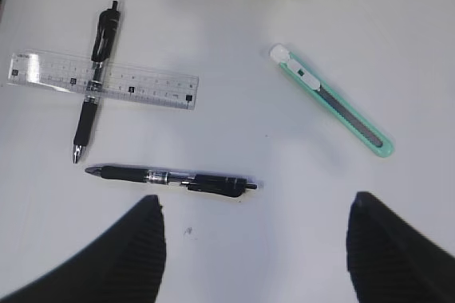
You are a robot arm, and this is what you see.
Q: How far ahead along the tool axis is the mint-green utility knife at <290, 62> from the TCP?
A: Around 21.4 cm to go.
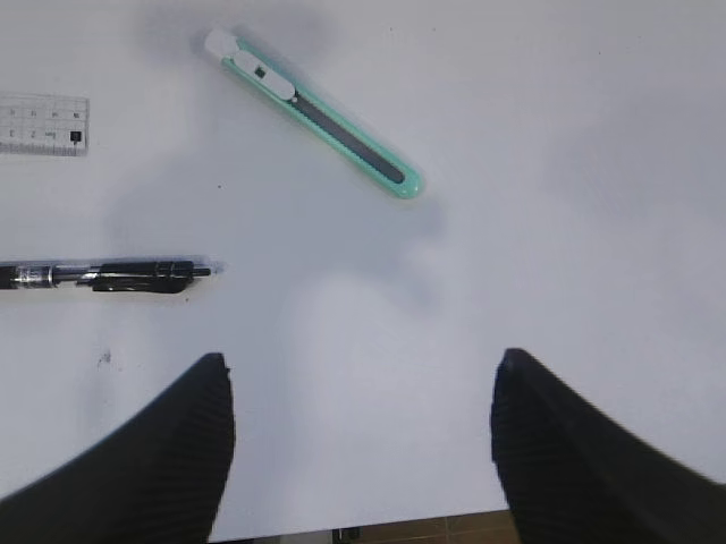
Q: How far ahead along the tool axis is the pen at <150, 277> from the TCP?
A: Around 14.5 cm to go.
